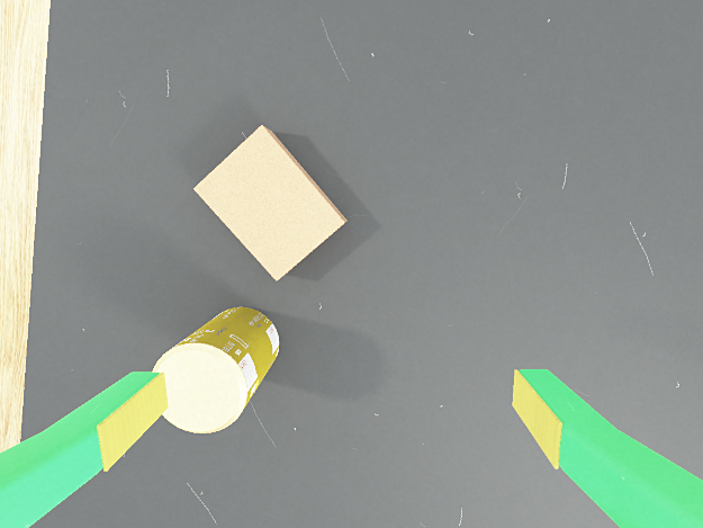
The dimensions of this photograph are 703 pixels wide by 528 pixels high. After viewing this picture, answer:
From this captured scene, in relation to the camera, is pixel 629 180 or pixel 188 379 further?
pixel 629 180

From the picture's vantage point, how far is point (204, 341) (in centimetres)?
30.0

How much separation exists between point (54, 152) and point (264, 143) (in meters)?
0.213

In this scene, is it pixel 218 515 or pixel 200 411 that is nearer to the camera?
pixel 200 411

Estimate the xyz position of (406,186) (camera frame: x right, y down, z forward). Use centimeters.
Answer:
(5.3, -7.4, 37.1)

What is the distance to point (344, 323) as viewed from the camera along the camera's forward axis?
1.301ft

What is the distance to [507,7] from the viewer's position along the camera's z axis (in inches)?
13.46

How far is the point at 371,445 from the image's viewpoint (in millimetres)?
416

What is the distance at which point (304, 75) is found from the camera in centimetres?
36.2

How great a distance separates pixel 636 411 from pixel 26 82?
53.88 inches

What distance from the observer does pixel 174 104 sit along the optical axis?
37.3 cm

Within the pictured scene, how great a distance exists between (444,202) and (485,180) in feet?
0.140

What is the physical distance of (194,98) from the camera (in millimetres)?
371

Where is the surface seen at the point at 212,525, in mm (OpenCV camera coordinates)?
(-157, 296, 443)

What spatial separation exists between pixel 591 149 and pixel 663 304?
173 mm

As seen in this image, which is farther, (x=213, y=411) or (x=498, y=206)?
(x=498, y=206)

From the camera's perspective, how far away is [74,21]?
1.206ft
